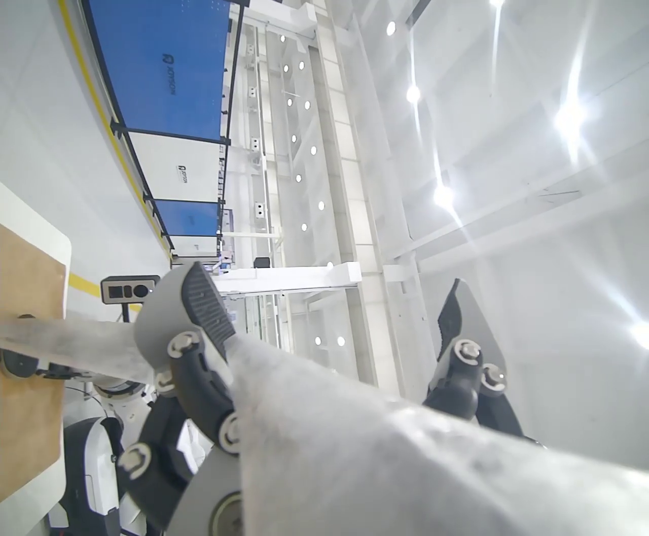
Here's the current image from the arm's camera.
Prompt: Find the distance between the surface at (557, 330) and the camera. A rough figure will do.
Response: 341 cm

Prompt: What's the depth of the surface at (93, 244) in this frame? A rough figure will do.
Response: 196 cm

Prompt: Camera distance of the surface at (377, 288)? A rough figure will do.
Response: 581 cm

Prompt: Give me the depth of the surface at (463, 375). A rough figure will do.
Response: 8 cm

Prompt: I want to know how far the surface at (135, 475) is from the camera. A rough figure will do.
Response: 6 cm

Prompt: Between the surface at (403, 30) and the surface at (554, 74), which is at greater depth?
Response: the surface at (403, 30)

